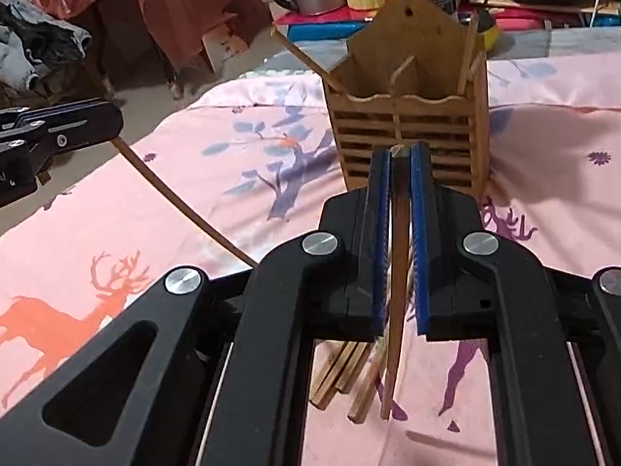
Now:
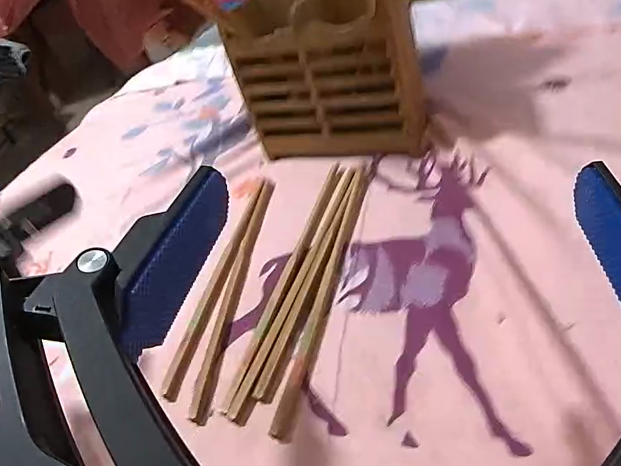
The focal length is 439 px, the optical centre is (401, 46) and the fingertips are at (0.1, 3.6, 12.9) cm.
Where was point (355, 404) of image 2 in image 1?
[415, 397]
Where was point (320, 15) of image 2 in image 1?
[415, 87]
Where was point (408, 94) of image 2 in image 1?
[479, 159]
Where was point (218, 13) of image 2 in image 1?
[324, 72]
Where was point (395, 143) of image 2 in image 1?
[460, 192]
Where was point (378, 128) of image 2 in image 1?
[449, 183]
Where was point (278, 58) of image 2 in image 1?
[373, 117]
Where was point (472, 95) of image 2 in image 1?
[528, 158]
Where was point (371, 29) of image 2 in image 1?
[458, 106]
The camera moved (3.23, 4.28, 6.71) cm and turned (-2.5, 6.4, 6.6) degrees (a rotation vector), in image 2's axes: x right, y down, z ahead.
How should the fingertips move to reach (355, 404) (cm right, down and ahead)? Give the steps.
Same point in image 1: (415, 397)
Lens distortion: too large to triangulate
Depth ≈ 15.8 cm
Right of the camera ≈ -2.3 cm
Down from the camera ≈ 17.2 cm
From the fingertips = (right, down, depth) − fingertips = (-2.3, 17.2, 15.8) − (0.1, 3.6, 12.9) = (-2.4, 13.6, 2.9) cm
Would the fingertips close on that exact spot? no
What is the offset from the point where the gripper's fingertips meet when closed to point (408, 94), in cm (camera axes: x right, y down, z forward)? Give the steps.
Same point in image 1: (479, 159)
Lens distortion: too large to triangulate
Depth ≈ 32.6 cm
Right of the camera = (x − centre x) × depth ÷ focal length = (408 − 401) × 32.6 ÷ 439 = 0.5 cm
Down from the camera = (y − centre y) × depth ÷ focal length = (94 − 46) × 32.6 ÷ 439 = 3.6 cm
From the fingertips = (right, down, depth) − fingertips = (0.5, 3.6, 32.6) − (0.1, 3.6, 12.9) = (0.4, 0.0, 19.7) cm
Would the fingertips close on that exact spot? no
